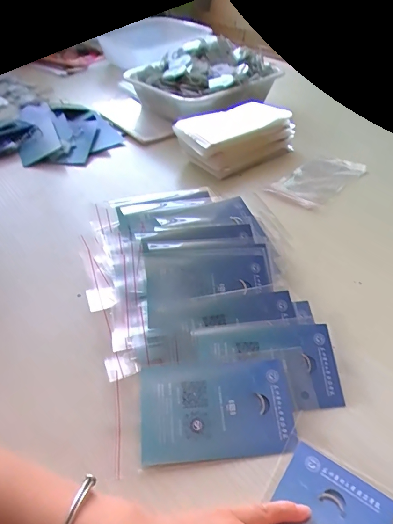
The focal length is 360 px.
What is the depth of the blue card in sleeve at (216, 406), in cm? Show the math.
Opposite edges: (140, 418), (293, 408)
Physical size ≈ 13.9 cm
Size in pixels = √((293 − 140)² + (418 − 408)²) = 153 px
Depth = focal length × physical size ÷ size in pixels = 360 × 13.9 ÷ 153 = 32.7 cm
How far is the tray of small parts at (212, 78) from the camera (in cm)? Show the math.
Opposite edges: (140, 102), (279, 69)
Physical size ≈ 33.5 cm
Size in pixels = √((279 − 140)² + (102 − 69)²) = 143 px
Depth = focal length × physical size ÷ size in pixels = 360 × 33.5 ÷ 143 = 84.3 cm
